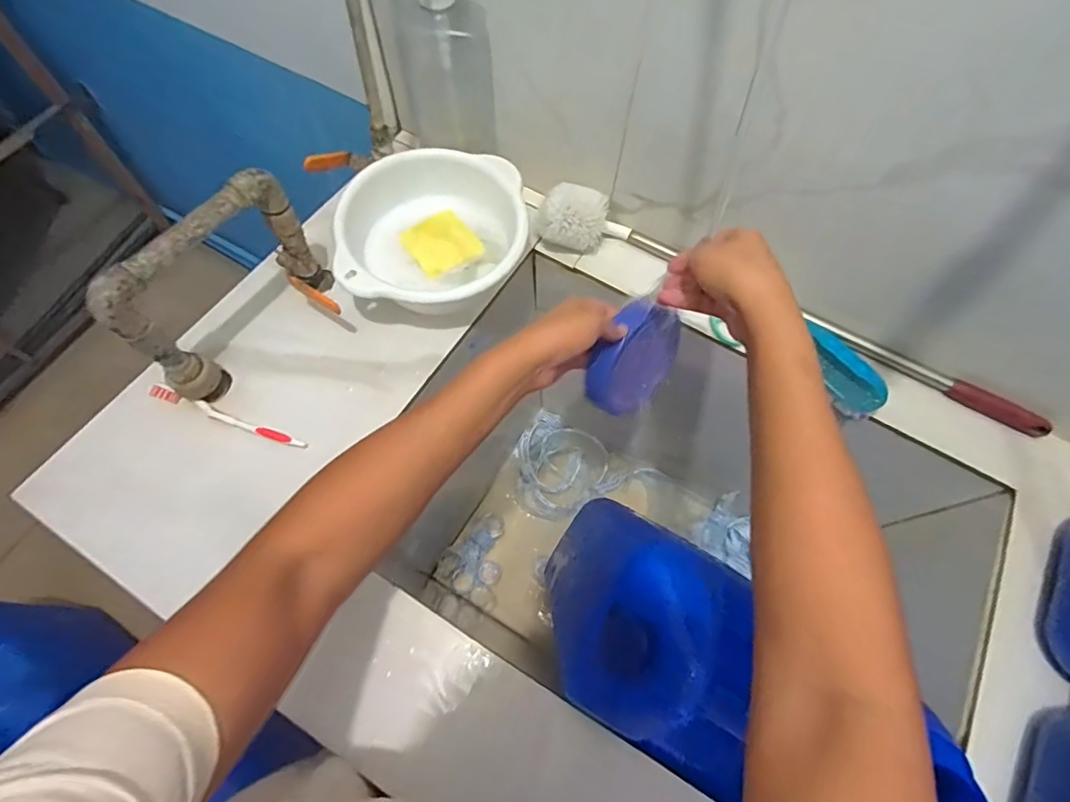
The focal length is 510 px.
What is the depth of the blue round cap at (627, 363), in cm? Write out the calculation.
Opposite edges: (667, 307), (597, 407)
Real size parallel to the image plane ≈ 12.2 cm
Size in pixels = √((667 − 597)² + (407 − 307)²) = 122 px
Depth = focal length × real size / size in pixels = 510 × 12.2 / 122 = 51.0 cm
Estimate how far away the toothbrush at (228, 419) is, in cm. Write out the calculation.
Opposite edges: (151, 387), (307, 445)
Real size parallel to the image plane ≈ 17.2 cm
Size in pixels = √((307 − 151)² + (445 − 387)²) = 166 px
Depth = focal length × real size / size in pixels = 510 × 17.2 / 166 = 52.8 cm
